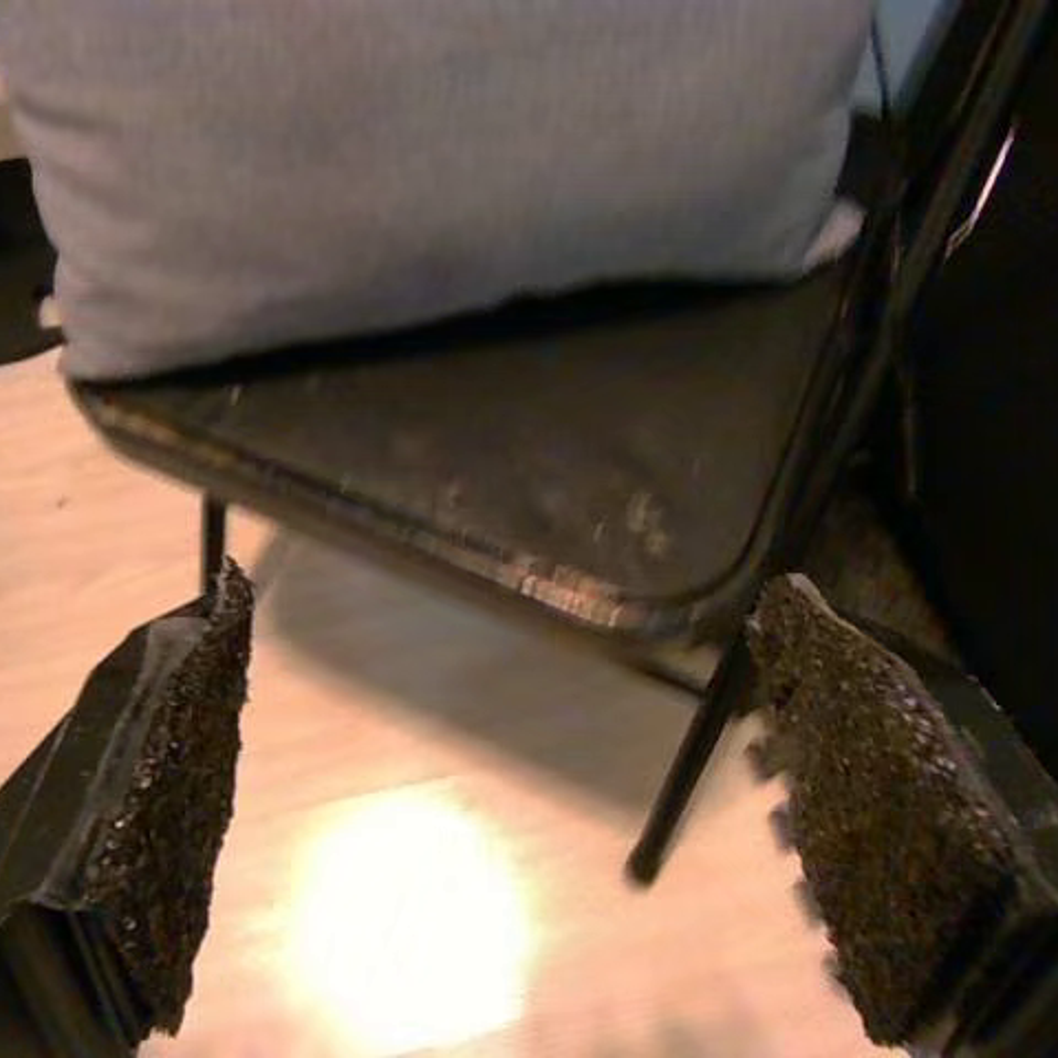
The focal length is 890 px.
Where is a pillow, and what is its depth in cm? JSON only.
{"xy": [267, 175], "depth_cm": 35.1}
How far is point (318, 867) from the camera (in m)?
0.714
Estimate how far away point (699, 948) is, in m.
0.676
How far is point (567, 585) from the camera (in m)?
0.385
